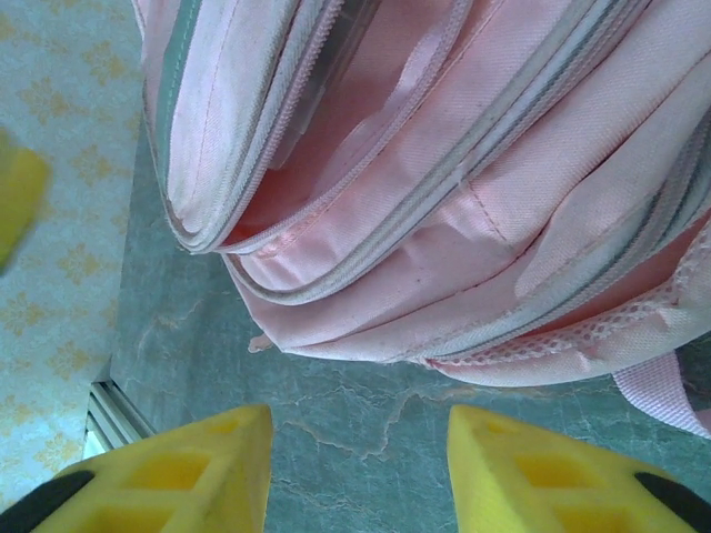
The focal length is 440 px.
At what distance from the camera does the point at (323, 197) appear?
[A] 8.5 cm [B] 15.9 cm [C] 4.5 cm [D] 2.4 cm
B

I want the one farther from the camera, the point at (367, 54) or the point at (29, 134).
[A] the point at (367, 54) [B] the point at (29, 134)
B

What's the camera depth reading for the point at (110, 138)?
[A] 62.0 cm [B] 42.1 cm [C] 28.6 cm
A

Find out if the point at (404, 194) is farther than 10 cm from the camera
[A] No [B] Yes
B

Calculate the distance from the point at (404, 194) to the point at (323, 197).
[A] 1.8 cm [B] 3.3 cm
B

Please estimate how far the point at (110, 138) lies from the point at (101, 193).
[A] 17.1 cm [B] 1.8 cm [C] 3.8 cm [D] 8.1 cm
D

What's the depth of the point at (48, 150) in this frame?
[A] 18.5 cm [B] 57.3 cm [C] 26.9 cm [D] 39.3 cm
B

How far is the point at (101, 193) from me, looking through this camera?
[A] 31.5 cm [B] 44.4 cm [C] 62.4 cm [D] 22.4 cm
C

